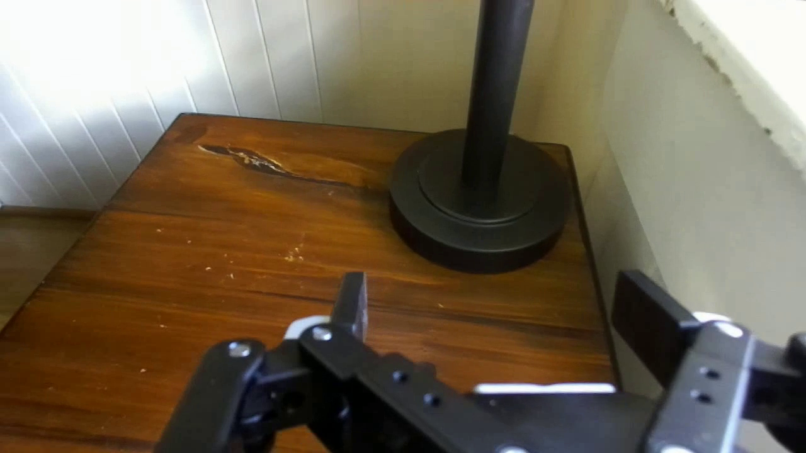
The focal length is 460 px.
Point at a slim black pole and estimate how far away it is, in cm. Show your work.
Location: (496, 63)
Opposite edges: (471, 90), (514, 98)
Apparent span = sqrt((514 - 471)^2 + (98 - 90)^2) = 44 px
True span ≈ 3.0 cm
Distance from the camera = focal length * true span / apparent span = 460 * 3.0 / 44 = 31.4 cm
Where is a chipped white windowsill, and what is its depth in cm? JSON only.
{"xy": [745, 32], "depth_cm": 23.3}
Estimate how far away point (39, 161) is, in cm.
100.4
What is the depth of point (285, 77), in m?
0.819
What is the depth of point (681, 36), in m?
0.309
